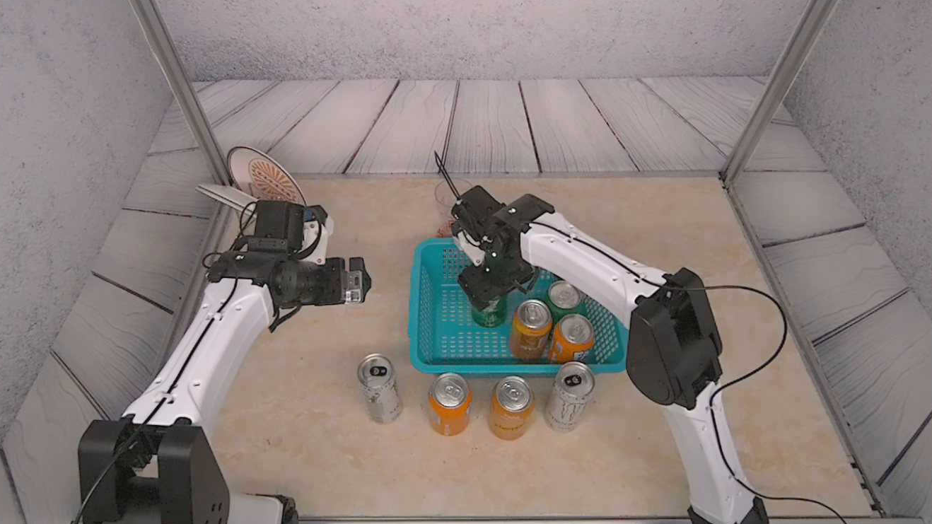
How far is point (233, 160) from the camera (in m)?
1.04
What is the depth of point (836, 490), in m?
0.81
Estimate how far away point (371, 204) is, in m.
1.19
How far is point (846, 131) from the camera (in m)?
0.92
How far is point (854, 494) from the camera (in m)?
0.80
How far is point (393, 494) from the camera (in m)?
0.81
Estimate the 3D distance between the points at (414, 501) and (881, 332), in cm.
78.2
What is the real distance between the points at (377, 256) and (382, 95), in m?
0.33
